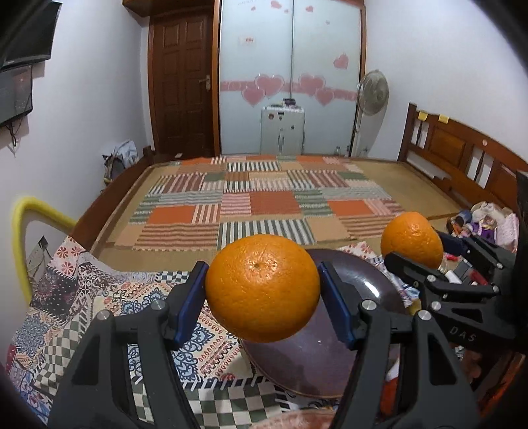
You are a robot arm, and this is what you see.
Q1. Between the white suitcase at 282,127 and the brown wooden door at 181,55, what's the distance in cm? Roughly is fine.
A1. roughly 169 centimetres

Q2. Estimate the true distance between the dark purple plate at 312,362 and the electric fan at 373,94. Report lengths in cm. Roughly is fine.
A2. roughly 183 centimetres

